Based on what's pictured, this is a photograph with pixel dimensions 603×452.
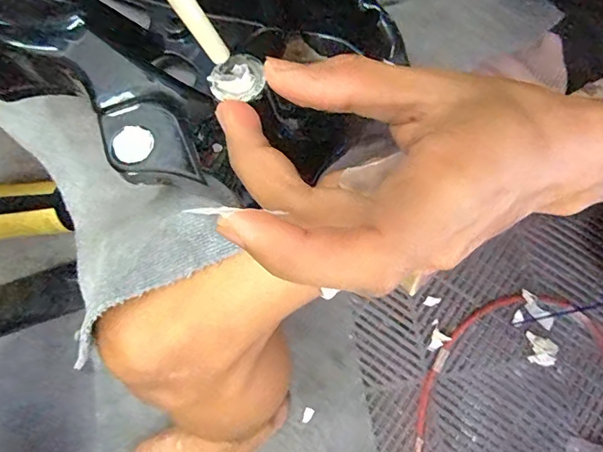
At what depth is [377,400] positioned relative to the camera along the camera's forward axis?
2.279 ft

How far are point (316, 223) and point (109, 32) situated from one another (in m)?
0.217

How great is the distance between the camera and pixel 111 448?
0.713m

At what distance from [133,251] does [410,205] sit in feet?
0.626

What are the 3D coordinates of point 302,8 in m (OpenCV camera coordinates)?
(0.001, -0.141, 0.308)

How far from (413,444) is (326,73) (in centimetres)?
64.4

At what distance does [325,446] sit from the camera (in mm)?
684

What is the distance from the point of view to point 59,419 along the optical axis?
2.419 feet

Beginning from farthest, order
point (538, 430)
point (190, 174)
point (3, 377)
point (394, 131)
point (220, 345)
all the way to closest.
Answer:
point (3, 377) > point (538, 430) > point (220, 345) > point (190, 174) > point (394, 131)

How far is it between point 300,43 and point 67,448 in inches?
27.62

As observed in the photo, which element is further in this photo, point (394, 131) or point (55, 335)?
point (55, 335)

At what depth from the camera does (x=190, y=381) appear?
0.287 metres

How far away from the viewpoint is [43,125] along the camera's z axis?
1.247 ft

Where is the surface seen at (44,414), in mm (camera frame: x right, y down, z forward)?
(-388, 286, 741)

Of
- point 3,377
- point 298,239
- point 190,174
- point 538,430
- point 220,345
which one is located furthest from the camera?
point 3,377

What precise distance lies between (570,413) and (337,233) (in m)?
0.727

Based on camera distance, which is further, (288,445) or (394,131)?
(288,445)

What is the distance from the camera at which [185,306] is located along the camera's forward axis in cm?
26.4

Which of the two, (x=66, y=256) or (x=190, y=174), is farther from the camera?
(x=66, y=256)

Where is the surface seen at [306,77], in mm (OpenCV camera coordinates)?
(2, -52, 167)

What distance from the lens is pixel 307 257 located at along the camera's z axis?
0.394 feet

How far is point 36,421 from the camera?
0.740 m

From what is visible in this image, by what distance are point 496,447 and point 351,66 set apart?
0.683m
